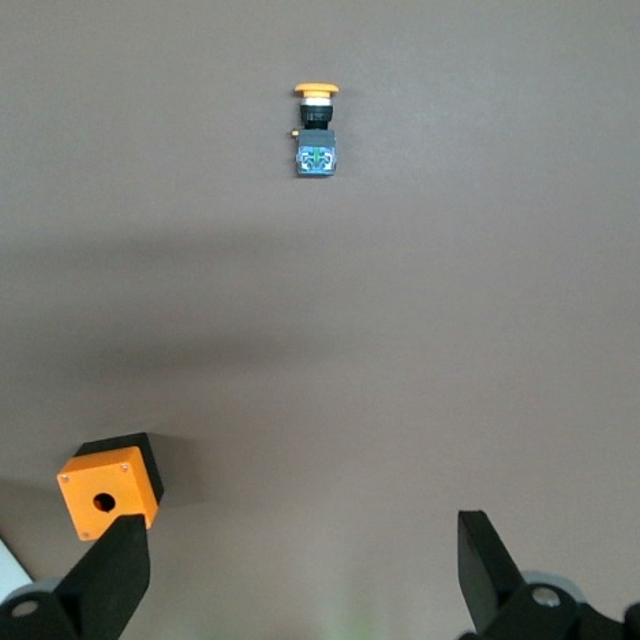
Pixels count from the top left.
> If the hand keeps moving straight where it points, how far until the fingertips are level with the orange-capped button at (317, 131)? Tell me briefly.
Something like 32.2 centimeters.
> For the hand to aim right at the orange-capped button at (317, 131), up or down according to its camera? Tell me briefly.
Looks like up.
